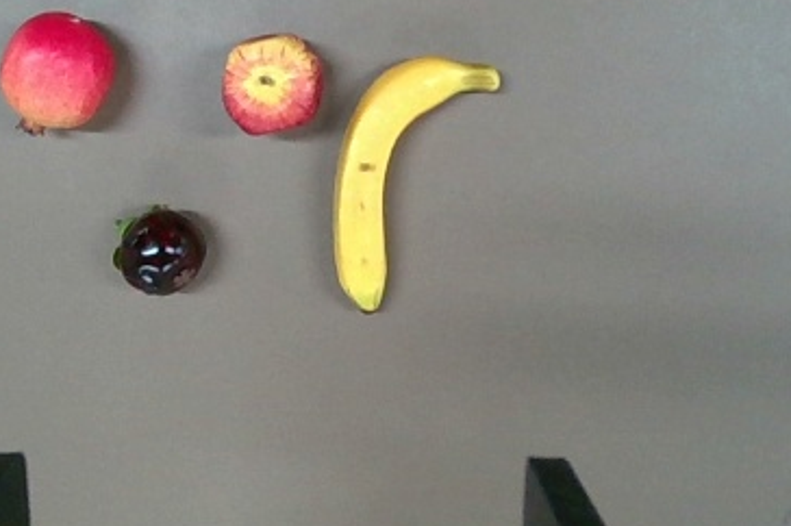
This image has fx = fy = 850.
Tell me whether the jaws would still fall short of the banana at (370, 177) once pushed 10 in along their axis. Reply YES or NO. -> YES.
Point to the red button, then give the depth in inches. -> No red button in view.
